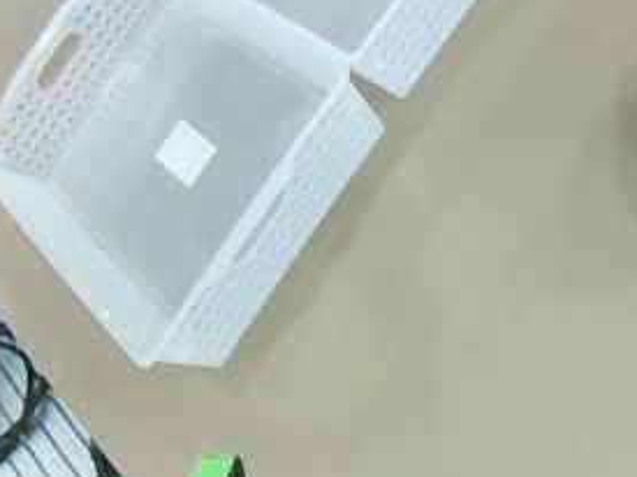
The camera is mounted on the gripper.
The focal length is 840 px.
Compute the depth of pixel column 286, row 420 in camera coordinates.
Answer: ~20.3 inches.
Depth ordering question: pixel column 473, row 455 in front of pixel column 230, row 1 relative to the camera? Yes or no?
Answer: Yes.
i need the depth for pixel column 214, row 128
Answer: ~24.3 inches.
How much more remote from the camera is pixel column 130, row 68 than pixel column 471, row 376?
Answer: ~8.9 inches.
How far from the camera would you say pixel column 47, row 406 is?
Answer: ~32.3 inches.
